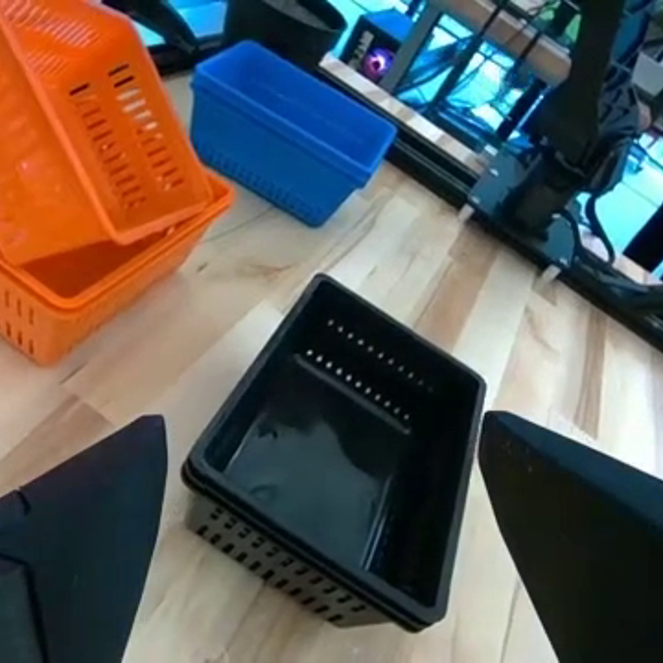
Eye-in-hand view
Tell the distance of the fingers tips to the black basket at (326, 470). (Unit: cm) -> 21.6 cm
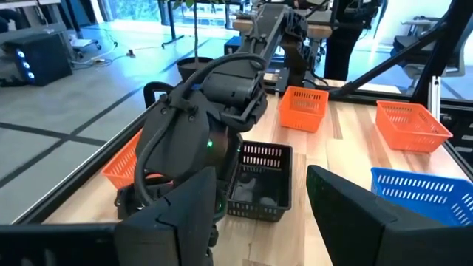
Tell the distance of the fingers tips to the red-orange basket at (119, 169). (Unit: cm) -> 38.8 cm
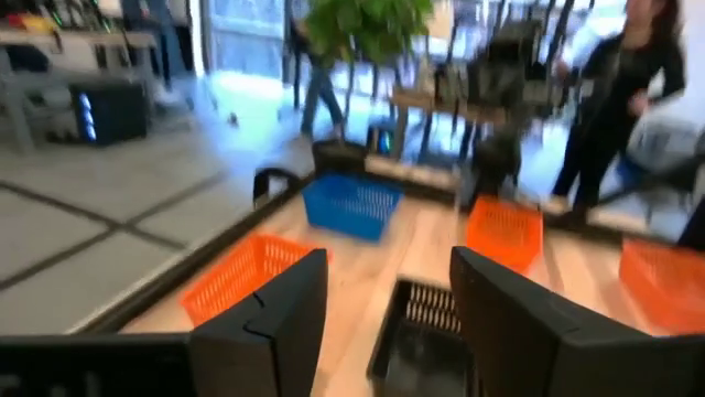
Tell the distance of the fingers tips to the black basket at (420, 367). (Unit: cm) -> 30.7 cm
